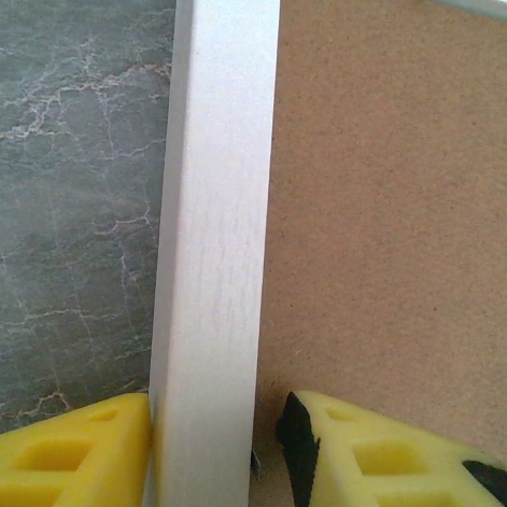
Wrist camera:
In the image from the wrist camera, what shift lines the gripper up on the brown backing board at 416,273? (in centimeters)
Right by 5cm and up by 2cm.

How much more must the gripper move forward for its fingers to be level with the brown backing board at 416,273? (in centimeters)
About 3cm.

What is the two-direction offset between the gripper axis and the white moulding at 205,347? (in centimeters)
Left by 0cm and up by 2cm.

